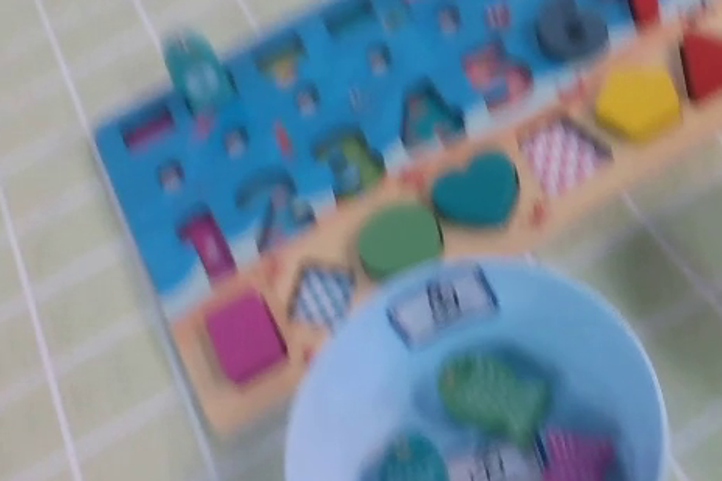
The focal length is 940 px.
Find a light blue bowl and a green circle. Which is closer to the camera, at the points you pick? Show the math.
Light blue bowl: pixel (368, 391), depth: about 33.6 cm
Green circle: pixel (399, 238), depth: about 38.3 cm
Compare the depths: 33.6 < 38.3
Closer to the camera: light blue bowl
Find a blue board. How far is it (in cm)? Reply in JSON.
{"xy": [374, 61], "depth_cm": 45.1}
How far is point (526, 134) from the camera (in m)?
0.410
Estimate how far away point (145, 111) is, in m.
0.460
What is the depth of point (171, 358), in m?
0.385
